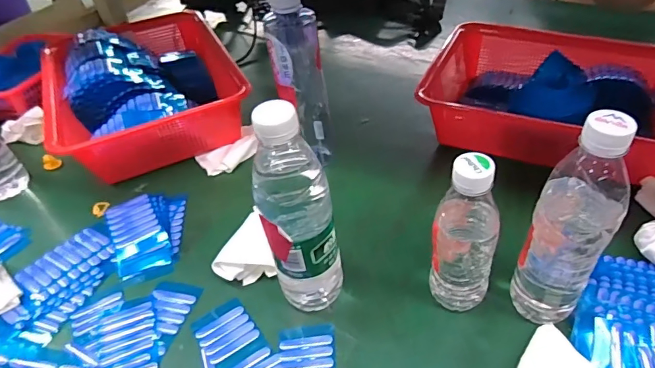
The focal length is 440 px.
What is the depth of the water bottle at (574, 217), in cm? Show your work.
Edge pixels: (628, 114), (526, 318)
Actual size ≈ 19.5 cm
Size in the image = sqrt((628 - 526)^2 + (318 - 114)^2) = 228 px
Distance = focal length * actual size / size in the image = 440 * 19.5 / 228 = 37.6 cm
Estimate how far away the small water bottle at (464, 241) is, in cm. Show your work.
Edge pixels: (469, 152), (461, 311)
Actual size ≈ 14.8 cm
Size in the image = sqrt((469 - 461)^2 + (311 - 152)^2) = 159 px
Distance = focal length * actual size / size in the image = 440 * 14.8 / 159 = 41.0 cm
